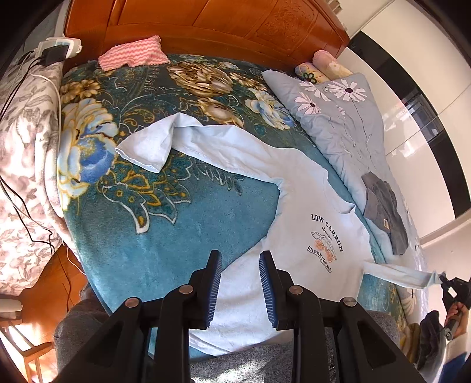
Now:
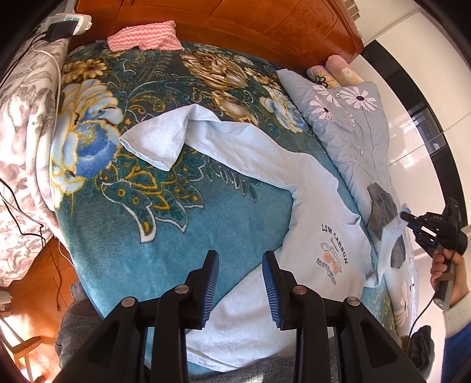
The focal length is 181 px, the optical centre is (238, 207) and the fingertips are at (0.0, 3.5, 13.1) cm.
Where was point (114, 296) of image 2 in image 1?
[114, 281]
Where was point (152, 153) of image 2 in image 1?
[144, 158]
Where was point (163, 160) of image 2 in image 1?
[153, 164]
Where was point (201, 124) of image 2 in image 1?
[186, 130]
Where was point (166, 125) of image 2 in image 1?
[154, 133]
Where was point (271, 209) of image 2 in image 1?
[256, 201]
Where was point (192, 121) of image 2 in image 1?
[178, 128]
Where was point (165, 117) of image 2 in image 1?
[154, 126]
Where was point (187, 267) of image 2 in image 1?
[177, 254]
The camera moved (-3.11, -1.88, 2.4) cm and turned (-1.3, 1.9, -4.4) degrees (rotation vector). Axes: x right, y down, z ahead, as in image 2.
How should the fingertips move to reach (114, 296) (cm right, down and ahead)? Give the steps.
In image 1: (114, 281)
Lens distortion: too large to triangulate
Depth ≈ 13.7 cm
Right of the camera ≈ -12.7 cm
Down from the camera ≈ 9.1 cm
From the fingertips = (right, down, depth) - fingertips = (-12.7, 9.1, 13.7) - (0.0, 3.5, 13.1) = (-12.7, 5.6, 0.6) cm
Would the fingertips close on that exact spot? no
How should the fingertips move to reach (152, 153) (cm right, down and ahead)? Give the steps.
In image 1: (144, 158)
Lens distortion: too large to triangulate
Depth ≈ 20.0 cm
Right of the camera ≈ -10.7 cm
Down from the camera ≈ -6.8 cm
From the fingertips = (right, down, depth) - fingertips = (-10.7, -6.8, 20.0) - (0.0, 3.5, 13.1) = (-10.7, -10.3, 6.9) cm
Would the fingertips close on that exact spot? no
